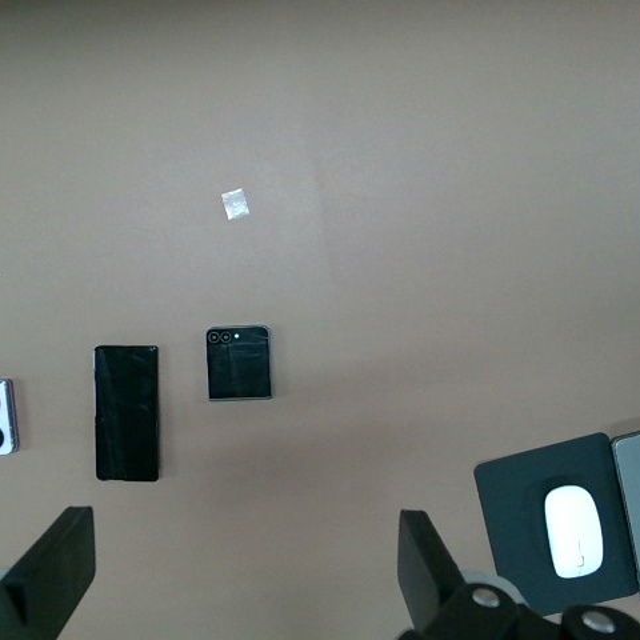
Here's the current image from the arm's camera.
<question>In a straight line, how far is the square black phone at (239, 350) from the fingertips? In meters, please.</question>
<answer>0.42 m in a straight line.</answer>
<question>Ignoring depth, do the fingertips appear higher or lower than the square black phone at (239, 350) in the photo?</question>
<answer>The fingertips are lower in the photo.</answer>
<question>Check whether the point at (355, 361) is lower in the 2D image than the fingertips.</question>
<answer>No.</answer>
